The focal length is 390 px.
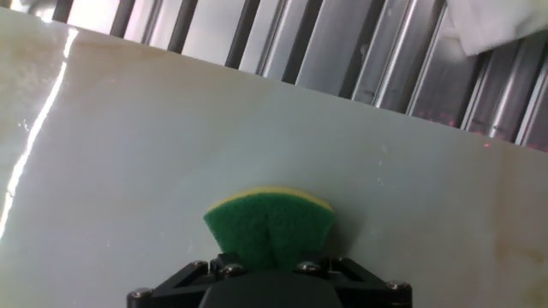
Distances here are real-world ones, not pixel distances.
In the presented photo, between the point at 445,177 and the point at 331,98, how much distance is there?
0.307ft

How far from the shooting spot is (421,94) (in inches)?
10.32

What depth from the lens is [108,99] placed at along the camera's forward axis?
262mm

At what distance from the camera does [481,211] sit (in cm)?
26.3

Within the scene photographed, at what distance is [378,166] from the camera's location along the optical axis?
0.263 m

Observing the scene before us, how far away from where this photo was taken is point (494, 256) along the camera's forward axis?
10.38 inches

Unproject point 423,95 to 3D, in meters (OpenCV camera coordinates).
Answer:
(0.099, -0.037, 0.262)

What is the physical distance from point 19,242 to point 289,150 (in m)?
0.195

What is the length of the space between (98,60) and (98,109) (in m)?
0.033

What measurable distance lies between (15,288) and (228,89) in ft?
0.657

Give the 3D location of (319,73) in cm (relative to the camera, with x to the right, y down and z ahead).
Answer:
(2.9, -5.3, 26.2)

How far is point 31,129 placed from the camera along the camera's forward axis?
26.3 centimetres

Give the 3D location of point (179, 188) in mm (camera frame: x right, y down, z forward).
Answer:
(-66, 26, 264)

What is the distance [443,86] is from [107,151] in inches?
9.09

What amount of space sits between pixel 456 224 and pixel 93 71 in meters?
0.266

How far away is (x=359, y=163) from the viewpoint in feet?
0.862

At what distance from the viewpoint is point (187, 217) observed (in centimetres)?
26.5

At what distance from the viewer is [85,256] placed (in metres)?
0.265
